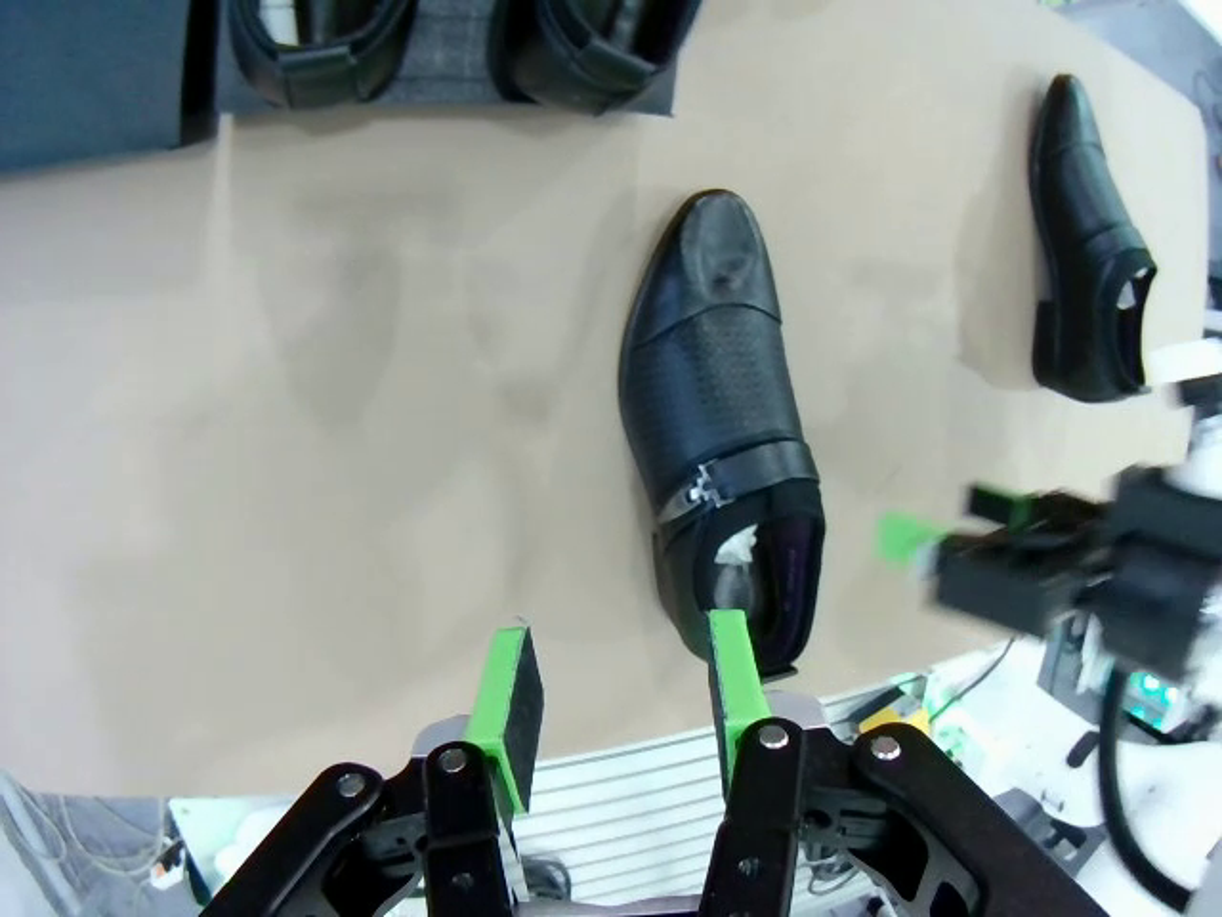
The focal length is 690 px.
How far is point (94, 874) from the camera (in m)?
1.237
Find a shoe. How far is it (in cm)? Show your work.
Position in the image: (707, 392)
Edges: (633, 456), (798, 421)
Apparent span = √((798 − 633)² + (456 − 421)²) = 169 px
True span ≈ 9.4 cm
Distance = focal length × true span / apparent span = 690 × 9.4 / 169 = 38.4 cm
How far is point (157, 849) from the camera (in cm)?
128.0
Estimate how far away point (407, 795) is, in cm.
9.8
